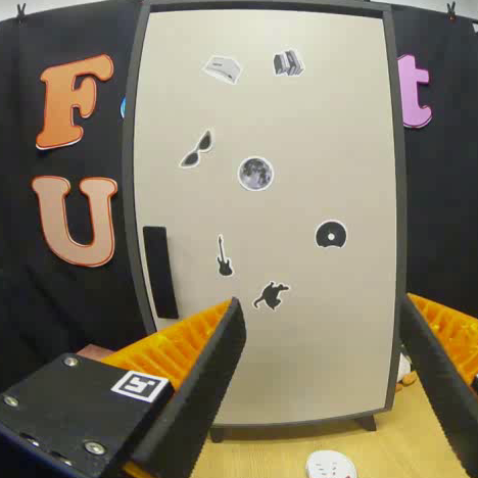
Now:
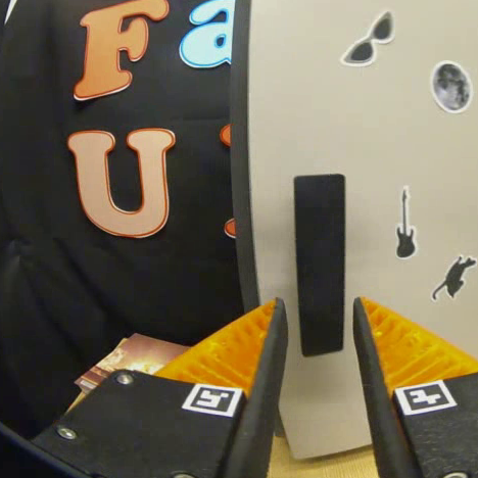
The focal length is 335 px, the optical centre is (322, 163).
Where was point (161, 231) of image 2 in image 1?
[110, 262]
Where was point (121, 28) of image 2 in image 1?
[74, 85]
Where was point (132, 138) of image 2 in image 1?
[83, 184]
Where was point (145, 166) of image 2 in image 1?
[94, 209]
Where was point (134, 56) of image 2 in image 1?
[84, 113]
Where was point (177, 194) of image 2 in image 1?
[120, 232]
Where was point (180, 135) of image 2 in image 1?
[121, 185]
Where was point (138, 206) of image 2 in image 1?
[90, 241]
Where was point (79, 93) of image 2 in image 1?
[40, 143]
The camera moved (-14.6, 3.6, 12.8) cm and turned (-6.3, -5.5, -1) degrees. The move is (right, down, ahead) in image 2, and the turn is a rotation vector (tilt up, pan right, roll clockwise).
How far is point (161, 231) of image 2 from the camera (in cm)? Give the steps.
Same point in image 1: (110, 262)
Lens distortion: too large to triangulate
Estimated depth ≈ 74.7 cm
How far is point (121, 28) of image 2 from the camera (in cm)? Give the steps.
Same point in image 1: (74, 85)
Lens distortion: too large to triangulate
Estimated depth ≈ 73.3 cm
